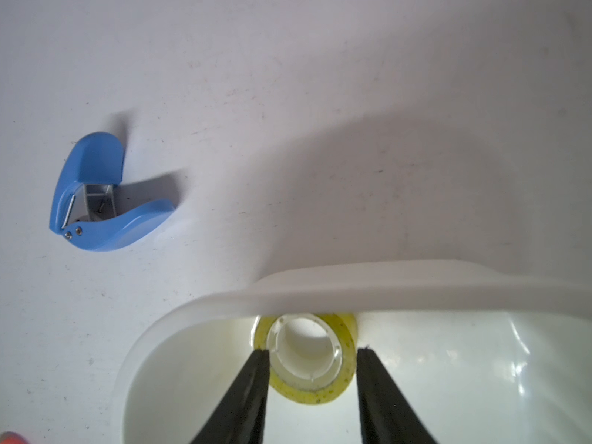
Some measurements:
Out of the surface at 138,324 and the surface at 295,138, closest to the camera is the surface at 295,138.
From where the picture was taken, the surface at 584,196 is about 9.3 centimeters away.
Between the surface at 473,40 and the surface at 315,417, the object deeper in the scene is the surface at 315,417.
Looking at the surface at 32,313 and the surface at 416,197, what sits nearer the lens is the surface at 416,197.
